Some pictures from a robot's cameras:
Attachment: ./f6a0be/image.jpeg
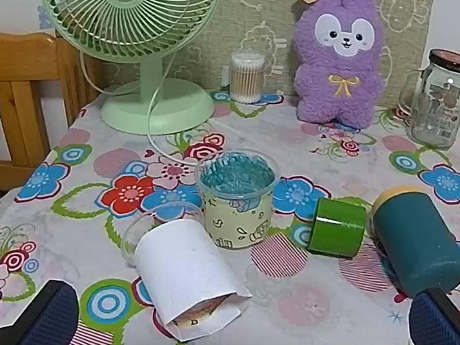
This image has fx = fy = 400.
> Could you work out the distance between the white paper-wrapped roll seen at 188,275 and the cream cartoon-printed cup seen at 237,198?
The white paper-wrapped roll seen at 188,275 and the cream cartoon-printed cup seen at 237,198 are 3.4 inches apart.
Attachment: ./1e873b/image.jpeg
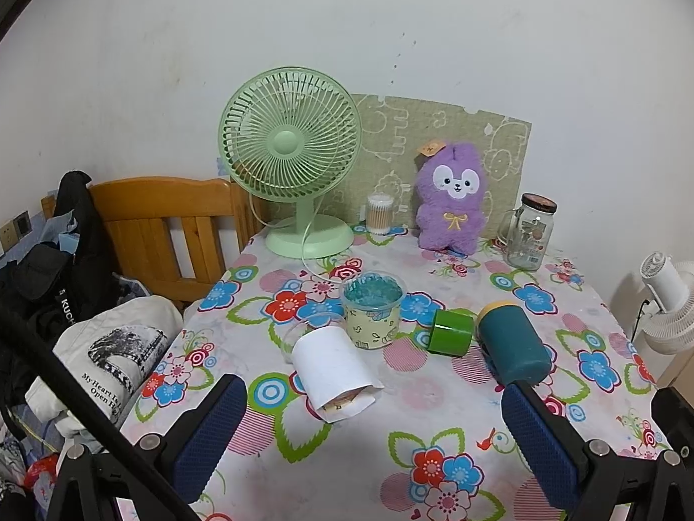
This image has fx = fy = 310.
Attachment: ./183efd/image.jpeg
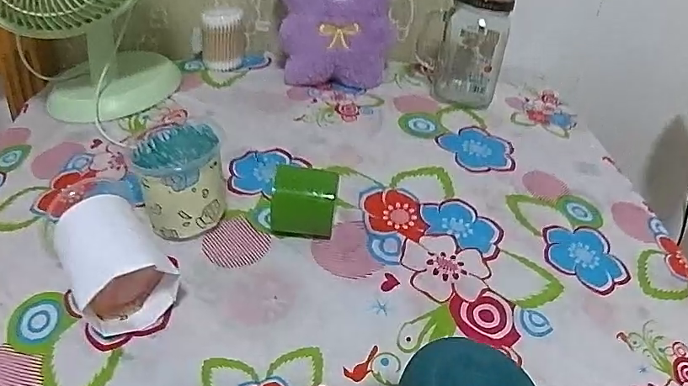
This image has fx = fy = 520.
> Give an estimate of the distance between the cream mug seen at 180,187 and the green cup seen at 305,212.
Straight-line distance, the cream mug seen at 180,187 to the green cup seen at 305,212: 3.7 inches.
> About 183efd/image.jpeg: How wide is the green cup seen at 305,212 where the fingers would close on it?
The green cup seen at 305,212 is approximately 1.9 inches in width.
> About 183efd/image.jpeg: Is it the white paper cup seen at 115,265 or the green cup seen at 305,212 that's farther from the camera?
Comparing the green cup seen at 305,212 and the white paper cup seen at 115,265, the more distant object is the green cup.
